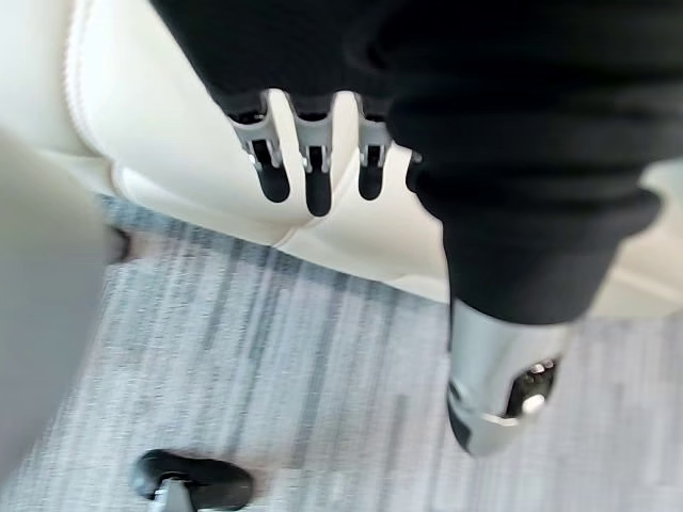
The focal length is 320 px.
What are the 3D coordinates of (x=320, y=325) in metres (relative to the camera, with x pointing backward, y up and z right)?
(-0.642, -0.121, -0.059)

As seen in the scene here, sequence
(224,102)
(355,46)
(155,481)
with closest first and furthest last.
1. (355,46)
2. (224,102)
3. (155,481)

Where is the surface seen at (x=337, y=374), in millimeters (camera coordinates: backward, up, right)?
(-651, -222, -26)

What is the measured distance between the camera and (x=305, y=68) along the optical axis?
0.216 ft

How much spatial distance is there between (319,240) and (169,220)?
0.32 m

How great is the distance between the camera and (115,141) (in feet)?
0.80

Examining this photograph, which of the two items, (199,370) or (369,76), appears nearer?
(369,76)

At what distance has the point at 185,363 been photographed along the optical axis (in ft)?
1.81

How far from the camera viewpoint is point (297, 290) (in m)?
0.63

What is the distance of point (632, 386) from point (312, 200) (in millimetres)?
1225

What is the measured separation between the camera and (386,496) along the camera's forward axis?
678mm

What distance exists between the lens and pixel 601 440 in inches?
35.23

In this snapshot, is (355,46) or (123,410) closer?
(355,46)

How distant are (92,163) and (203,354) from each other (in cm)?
36.3

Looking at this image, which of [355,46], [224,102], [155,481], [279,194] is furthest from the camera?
[155,481]

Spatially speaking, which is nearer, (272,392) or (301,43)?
(301,43)

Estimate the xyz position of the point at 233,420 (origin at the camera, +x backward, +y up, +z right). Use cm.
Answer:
(-57.4, -27.6, -20.7)

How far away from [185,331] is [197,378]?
8.3 centimetres

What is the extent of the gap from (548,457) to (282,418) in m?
0.69

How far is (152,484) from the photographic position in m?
0.51

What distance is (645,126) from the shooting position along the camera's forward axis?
48mm

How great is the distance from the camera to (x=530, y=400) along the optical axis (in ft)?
0.27

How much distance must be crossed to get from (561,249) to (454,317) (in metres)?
0.03
